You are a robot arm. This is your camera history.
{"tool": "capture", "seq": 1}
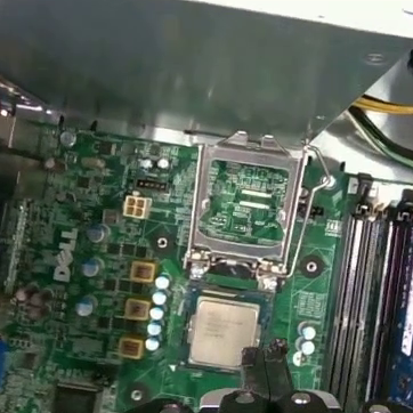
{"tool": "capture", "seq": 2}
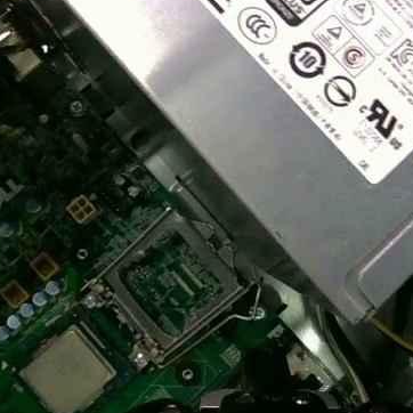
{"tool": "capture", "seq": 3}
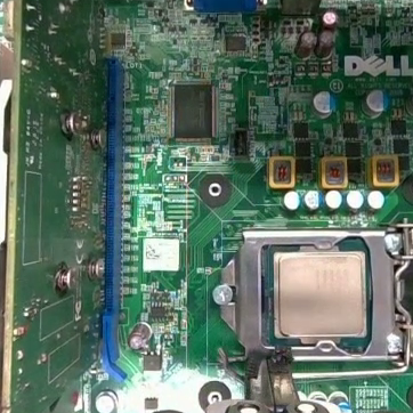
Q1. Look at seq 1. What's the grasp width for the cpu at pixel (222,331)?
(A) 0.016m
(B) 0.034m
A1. B

